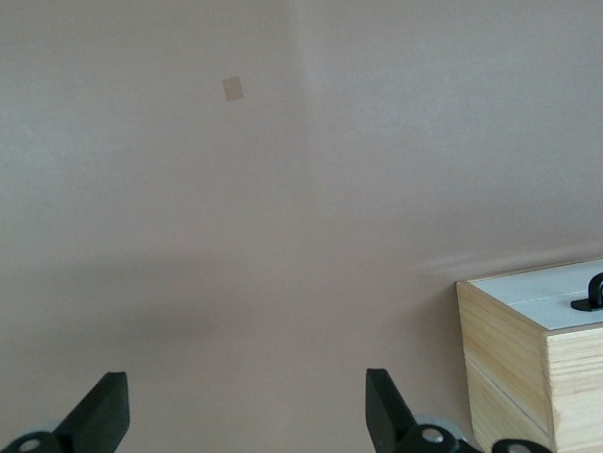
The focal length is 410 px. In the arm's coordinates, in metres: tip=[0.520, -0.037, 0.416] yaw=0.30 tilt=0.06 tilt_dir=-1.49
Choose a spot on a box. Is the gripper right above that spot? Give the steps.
Box: at (538, 362)
Going straight down, the gripper lands at: (271, 225)
Gap right in the picture ≈ 0.276 m
Gap up in the picture ≈ -0.118 m
Picture right, in the arm's axes = (cos(yaw), sin(yaw)) = (cos(0.30), sin(0.30)) = (0.955, 0.296)
Picture up, in the arm's axes = (-sin(yaw), cos(yaw)) = (-0.296, 0.955)
Move = gap right * picture right + gap up * picture up = 0.276 * (0.955, 0.296) + (-0.118) * (-0.296, 0.955) = (0.299, -0.031) m
Goal = tip + move = (0.520, -0.037) + (0.299, -0.031) = (0.819, -0.068) m
Length of the move = sqrt(0.299^2 + (-0.031)^2) = 0.301 m
Lined up (within 0.02 m)? 0.301 >= 0.02, so no
